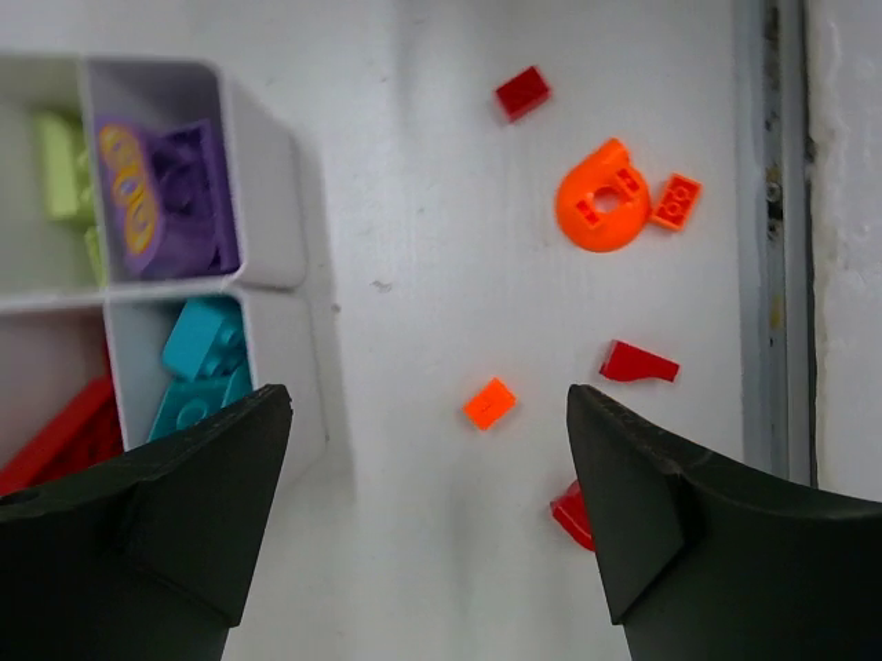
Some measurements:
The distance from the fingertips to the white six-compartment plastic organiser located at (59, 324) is 0.192 metres.
